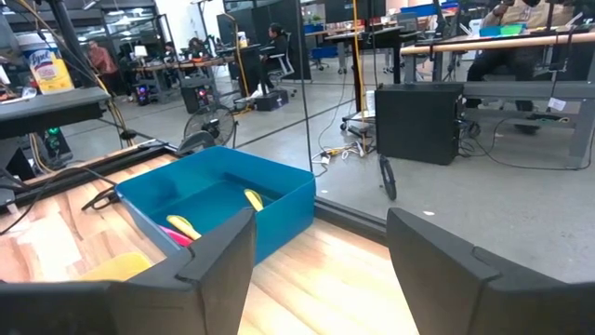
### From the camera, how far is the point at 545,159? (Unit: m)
2.19

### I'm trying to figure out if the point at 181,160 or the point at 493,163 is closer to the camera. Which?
point at 181,160

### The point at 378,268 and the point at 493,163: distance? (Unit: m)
2.41

